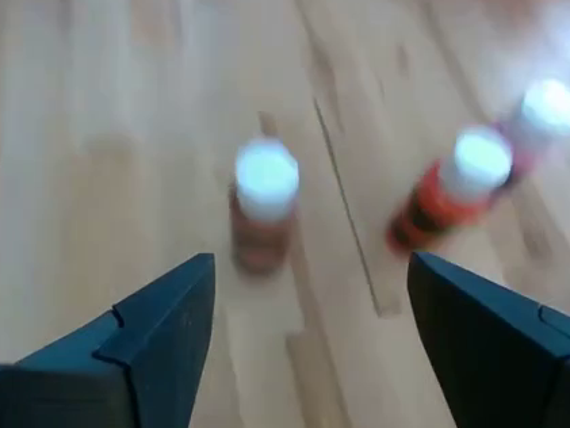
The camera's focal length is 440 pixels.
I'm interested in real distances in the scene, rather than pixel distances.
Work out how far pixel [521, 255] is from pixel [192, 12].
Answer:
12.2 in
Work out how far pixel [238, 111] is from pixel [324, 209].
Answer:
3.8 in
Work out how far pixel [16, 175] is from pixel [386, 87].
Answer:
10.6 in
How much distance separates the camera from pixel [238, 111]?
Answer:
12.6 in
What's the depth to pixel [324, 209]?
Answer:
11.5 in
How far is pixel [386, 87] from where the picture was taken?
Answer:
13.4 in
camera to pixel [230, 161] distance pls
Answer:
11.8 in
